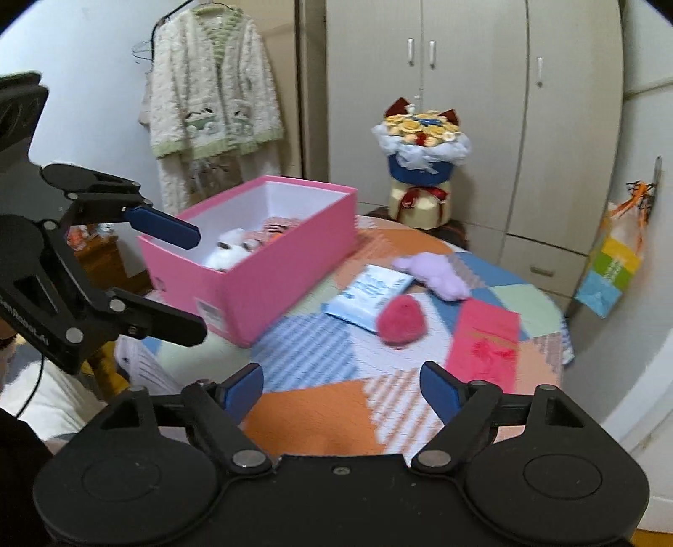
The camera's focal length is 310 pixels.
Prompt: Looking from the camera, how much further away is the surface at 599,366 than the surface at 422,338? In inches, please.
Response: 9.2 inches

Prompt: Looking from the camera, how much further away is the surface at 199,94 than the surface at 374,405? In inches, please.
Response: 22.5 inches

Prompt: Looking from the camera, how much further away is the surface at 179,212 than the surface at 347,532? In inches, please.
Response: 41.1 inches

Prompt: depth of the surface at 261,272
In inches, please.
Response: 13.5 inches

Prompt: how far apart the surface at 199,94 and the surface at 422,338
In inches, please.
Response: 43.8 inches

Prompt: From the surface at 374,405, how far is the surface at 347,532? In inches, please.
Response: 10.8 inches

